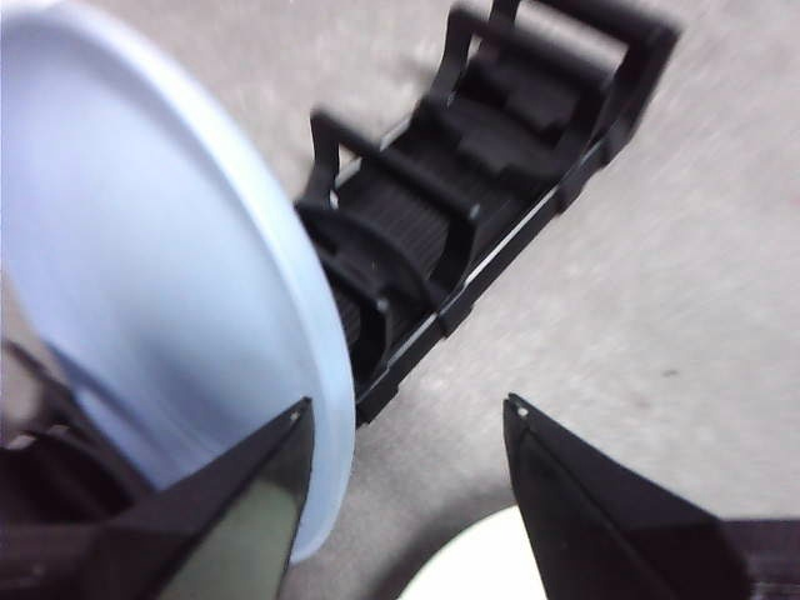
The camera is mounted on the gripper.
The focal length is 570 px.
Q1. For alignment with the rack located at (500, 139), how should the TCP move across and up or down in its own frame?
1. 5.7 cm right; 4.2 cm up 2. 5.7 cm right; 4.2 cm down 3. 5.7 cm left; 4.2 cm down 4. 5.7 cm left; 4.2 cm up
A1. 1

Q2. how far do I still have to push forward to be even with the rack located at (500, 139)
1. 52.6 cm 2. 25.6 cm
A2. 2

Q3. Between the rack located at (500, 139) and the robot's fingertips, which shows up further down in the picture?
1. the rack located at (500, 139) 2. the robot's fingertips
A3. 2

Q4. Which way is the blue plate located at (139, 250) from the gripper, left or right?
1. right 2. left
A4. 2

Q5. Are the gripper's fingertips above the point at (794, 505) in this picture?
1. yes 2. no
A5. 1

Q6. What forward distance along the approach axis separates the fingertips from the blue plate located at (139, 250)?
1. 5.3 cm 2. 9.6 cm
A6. 2

